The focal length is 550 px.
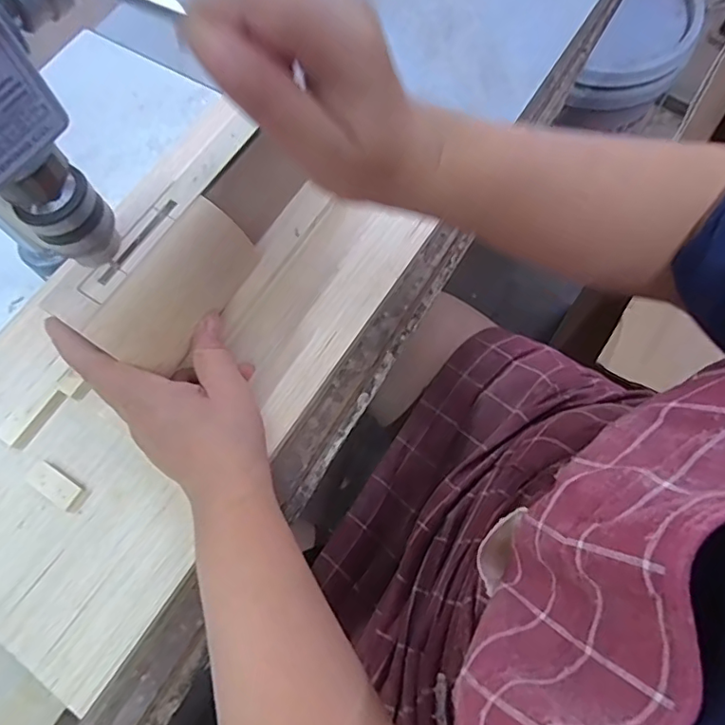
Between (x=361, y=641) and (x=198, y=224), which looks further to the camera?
(x=361, y=641)

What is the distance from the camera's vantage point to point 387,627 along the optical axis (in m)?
0.398

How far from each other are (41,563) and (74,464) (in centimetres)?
5.8

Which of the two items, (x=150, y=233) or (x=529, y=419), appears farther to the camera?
(x=529, y=419)

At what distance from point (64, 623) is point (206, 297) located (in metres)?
0.203

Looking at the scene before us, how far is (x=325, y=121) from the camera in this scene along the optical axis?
0.196 meters

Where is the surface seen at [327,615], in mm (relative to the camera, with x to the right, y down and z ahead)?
(-17, 126, 277)

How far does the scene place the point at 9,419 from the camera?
13.95 inches

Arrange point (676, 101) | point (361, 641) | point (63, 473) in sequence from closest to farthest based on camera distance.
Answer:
point (63, 473)
point (361, 641)
point (676, 101)

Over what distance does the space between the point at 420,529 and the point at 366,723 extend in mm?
183

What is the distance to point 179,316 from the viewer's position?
310 millimetres

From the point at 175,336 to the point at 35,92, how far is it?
142 mm

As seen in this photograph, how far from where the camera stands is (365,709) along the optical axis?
0.811 ft

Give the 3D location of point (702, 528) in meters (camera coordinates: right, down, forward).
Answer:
(0.092, 0.045, 0.150)

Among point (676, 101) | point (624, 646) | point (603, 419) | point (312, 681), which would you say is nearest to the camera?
point (624, 646)

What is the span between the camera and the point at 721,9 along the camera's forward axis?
1.229 metres

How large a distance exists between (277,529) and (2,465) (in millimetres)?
194

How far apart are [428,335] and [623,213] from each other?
0.902ft

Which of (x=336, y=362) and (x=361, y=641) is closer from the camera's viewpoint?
(x=336, y=362)

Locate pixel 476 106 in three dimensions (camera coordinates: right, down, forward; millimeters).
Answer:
(97, -216, 467)

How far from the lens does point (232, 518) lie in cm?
27.5

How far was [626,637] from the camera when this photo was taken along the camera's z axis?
0.569 feet

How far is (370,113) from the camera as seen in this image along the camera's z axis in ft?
0.655
